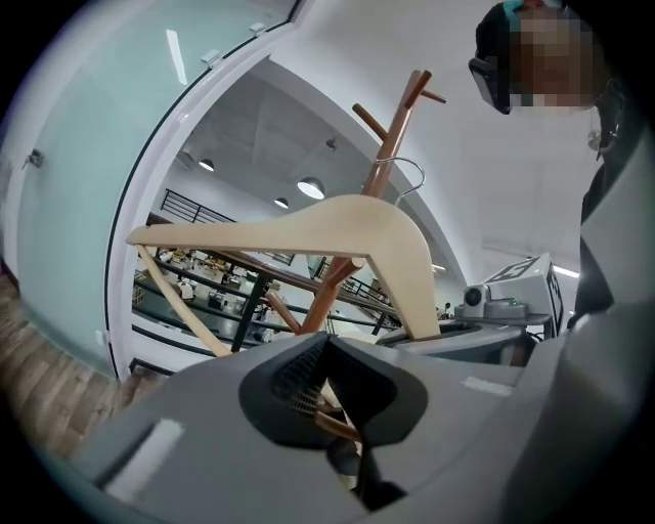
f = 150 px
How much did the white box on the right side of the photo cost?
I can't tell what it cost from the photo.
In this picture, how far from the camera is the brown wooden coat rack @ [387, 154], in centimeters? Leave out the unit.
23.2
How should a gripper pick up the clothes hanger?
Grip one of its flat arms gently but firmly, and keep the metal hook from snagging as you lift.
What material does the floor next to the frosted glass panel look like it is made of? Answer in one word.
Wood
